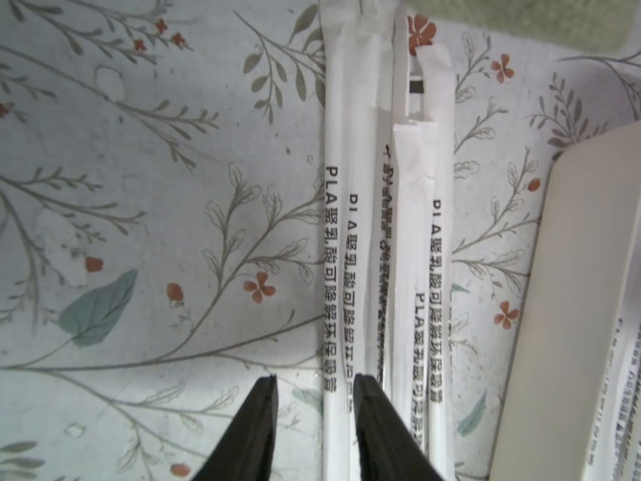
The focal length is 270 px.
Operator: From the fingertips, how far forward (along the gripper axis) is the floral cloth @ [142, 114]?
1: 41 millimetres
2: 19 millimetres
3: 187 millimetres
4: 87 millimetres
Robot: 1
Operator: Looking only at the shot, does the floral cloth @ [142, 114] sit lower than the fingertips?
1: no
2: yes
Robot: 1
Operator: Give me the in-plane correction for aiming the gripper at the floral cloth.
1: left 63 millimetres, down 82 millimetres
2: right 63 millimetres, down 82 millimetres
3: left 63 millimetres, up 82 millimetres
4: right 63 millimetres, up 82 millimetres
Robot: 3
